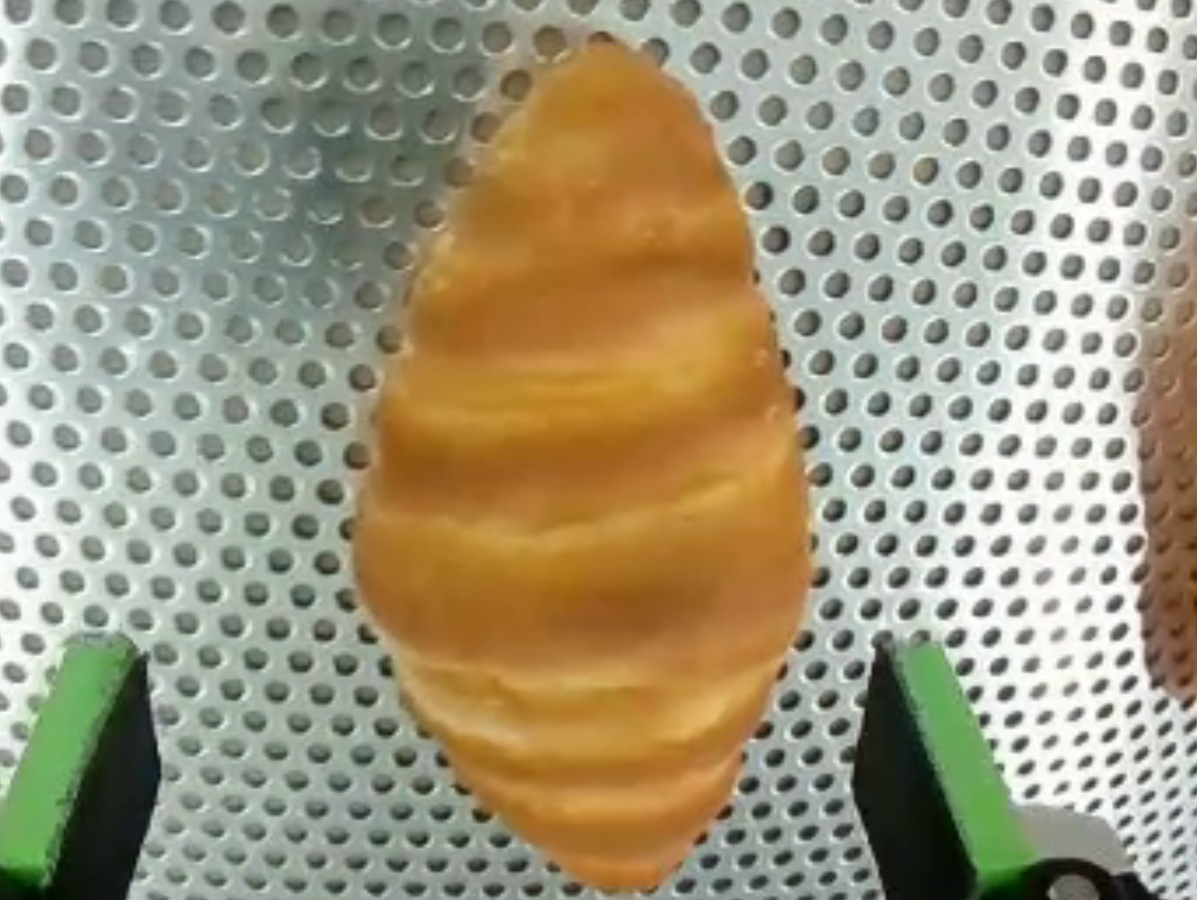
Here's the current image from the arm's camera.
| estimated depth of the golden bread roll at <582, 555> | 167 mm. |
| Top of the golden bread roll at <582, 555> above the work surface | 49 mm. |
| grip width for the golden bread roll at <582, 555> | 65 mm. |
